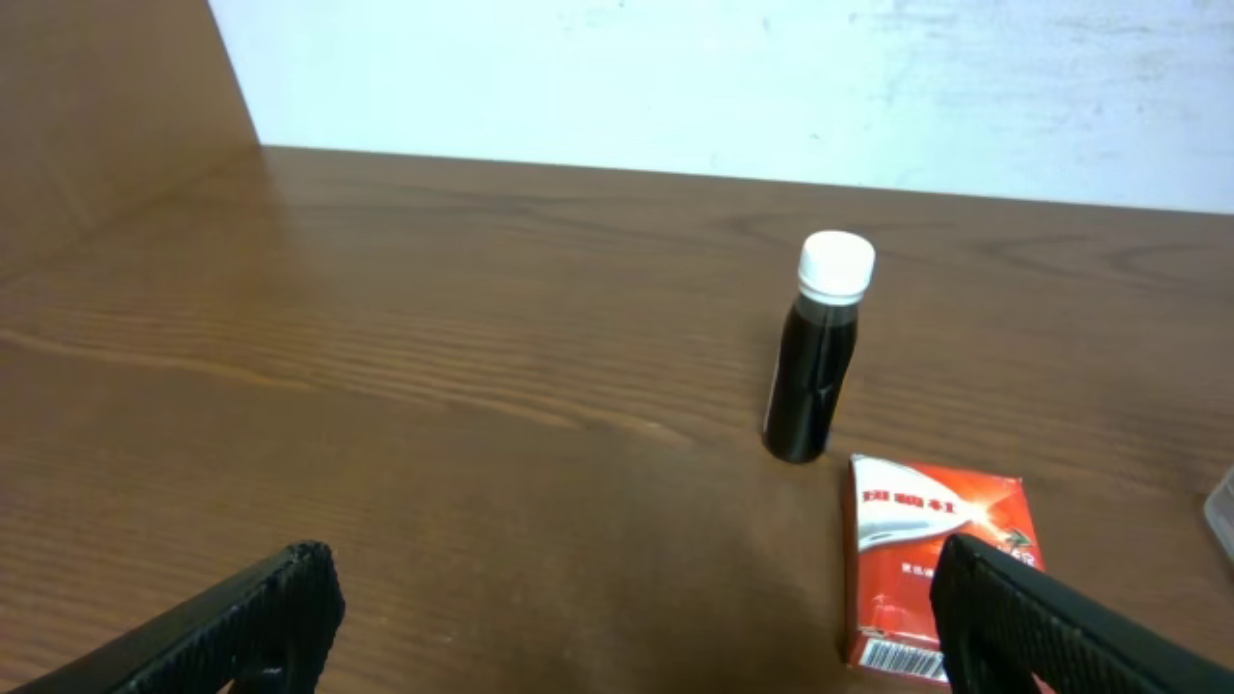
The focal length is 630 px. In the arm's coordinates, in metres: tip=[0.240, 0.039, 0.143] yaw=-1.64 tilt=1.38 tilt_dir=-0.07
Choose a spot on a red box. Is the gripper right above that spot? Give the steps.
Red box: at (914, 502)
Where the gripper would land: below the picture
Error right in the picture ≈ 0.123 m
Error up in the picture ≈ 0.112 m
Picture right, in the arm's axes = (cos(yaw), sin(yaw)) = (cos(-1.64), sin(-1.64)) = (-0.069, -0.998)
Picture up, in the arm's axes = (-sin(yaw), cos(yaw)) = (0.998, -0.069)
Move = error right * picture right + error up * picture up = 0.123 * (-0.069, -0.998) + 0.112 * (0.998, -0.069) = (0.103, -0.130) m
Target = tip + move = (0.240, 0.039) + (0.103, -0.130) = (0.343, -0.091) m
Length of the move = sqrt(0.103^2 + (-0.130)^2) = 0.166 m
Lined up (within 0.02 m)? 0.166 >= 0.02, so no
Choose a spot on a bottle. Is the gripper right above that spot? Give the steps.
Bottle: at (837, 253)
Where the gripper would land: below the picture
Error right in the picture ≈ 0.087 m
Error up in the picture ≈ 0.169 m
Picture right, in the arm's axes = (cos(yaw), sin(yaw)) = (cos(-1.64), sin(-1.64)) = (-0.069, -0.998)
Picture up, in the arm's axes = (-sin(yaw), cos(yaw)) = (0.998, -0.069)
Move = error right * picture right + error up * picture up = 0.087 * (-0.069, -0.998) + 0.169 * (0.998, -0.069) = (0.163, -0.098) m
Target = tip + move = (0.240, 0.039) + (0.163, -0.098) = (0.403, -0.059) m
Length of the move = sqrt(0.163^2 + (-0.098)^2) = 0.190 m
Lined up (within 0.02 m)? 0.190 >= 0.02, so no
